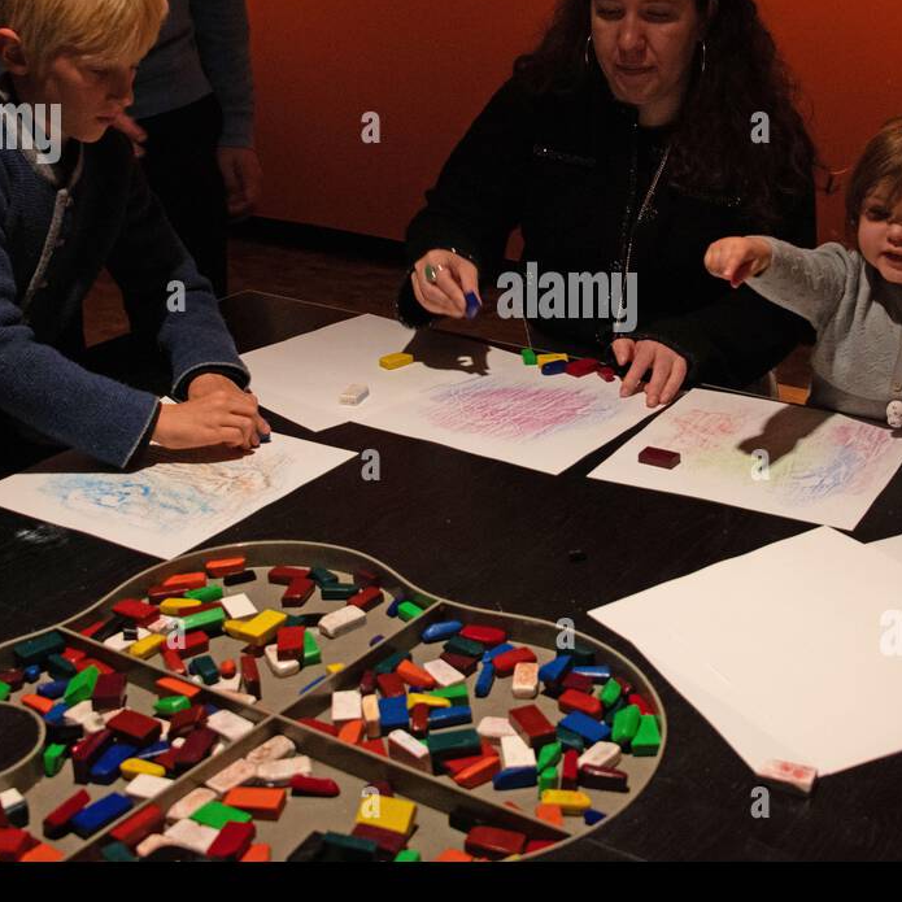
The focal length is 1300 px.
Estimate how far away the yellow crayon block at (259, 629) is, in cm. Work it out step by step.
Edge pixels: (226, 634), (287, 617)
Real size ≈ 6.1 cm
Apparent size = √((287 - 226)² + (634 - 617)²) = 63 px
Depth = focal length · real size / apparent size = 1300 · 6.1 / 63 = 125.9 cm
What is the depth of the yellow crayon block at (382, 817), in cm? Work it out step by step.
Edge pixels: (357, 808), (415, 822)
Real size ≈ 4.6 cm
Apparent size = √((415 - 357)² + (822 - 808)²) = 60 px
Depth = focal length · real size / apparent size = 1300 · 4.6 / 60 = 99.7 cm
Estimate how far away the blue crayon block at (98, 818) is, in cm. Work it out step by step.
Edge pixels: (72, 832), (130, 797)
Real size ≈ 5.2 cm
Apparent size = √((130 - 72)² + (832 - 797)²) = 68 px
Depth = focal length · real size / apparent size = 1300 · 5.2 / 68 = 99.4 cm
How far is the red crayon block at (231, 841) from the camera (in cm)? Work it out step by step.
Edge pixels: (205, 854), (254, 823)
Real size ≈ 4.3 cm
Apparent size = √((254 - 205)² + (854 - 823)²) = 58 px
Depth = focal length · real size / apparent size = 1300 · 4.3 / 58 = 96.4 cm
